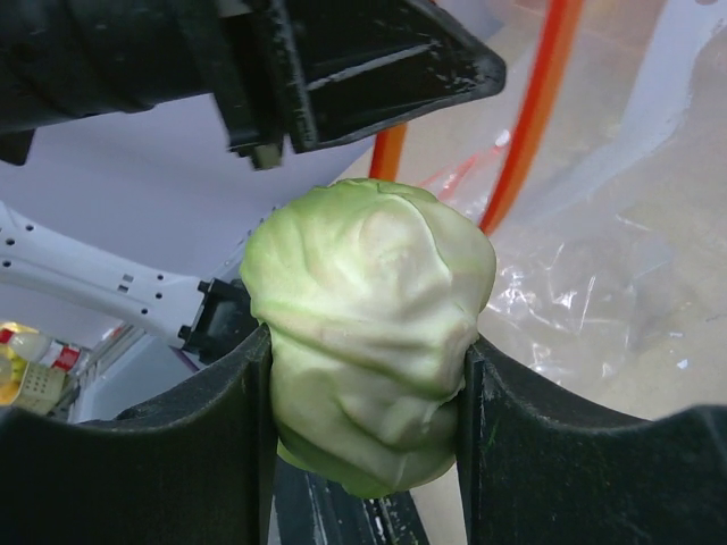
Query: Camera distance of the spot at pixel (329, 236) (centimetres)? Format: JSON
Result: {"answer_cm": 11.6}
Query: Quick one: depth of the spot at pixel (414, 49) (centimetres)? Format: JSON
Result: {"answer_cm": 15.6}
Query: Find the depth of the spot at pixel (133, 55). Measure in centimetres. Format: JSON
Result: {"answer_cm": 13.4}
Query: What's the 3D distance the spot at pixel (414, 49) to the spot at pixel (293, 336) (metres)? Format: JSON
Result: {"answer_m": 0.111}
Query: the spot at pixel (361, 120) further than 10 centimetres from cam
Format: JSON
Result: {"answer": true}
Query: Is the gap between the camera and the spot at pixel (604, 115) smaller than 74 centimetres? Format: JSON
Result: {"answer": true}
